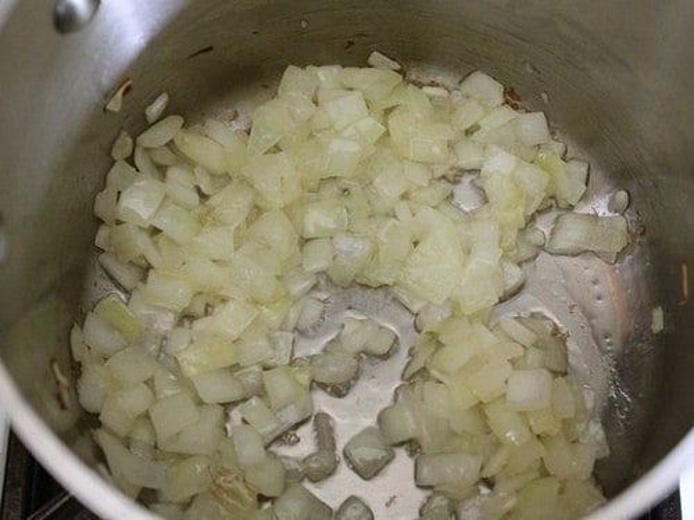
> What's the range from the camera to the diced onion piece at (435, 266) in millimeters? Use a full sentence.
The diced onion piece at (435, 266) has a depth from the camera of 493 mm.
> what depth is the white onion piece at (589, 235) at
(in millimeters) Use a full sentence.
In this image, the depth of the white onion piece at (589, 235) is roughly 514 mm.
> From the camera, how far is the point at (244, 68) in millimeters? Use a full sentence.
The distance between the camera and the point at (244, 68) comes out to 525 mm.
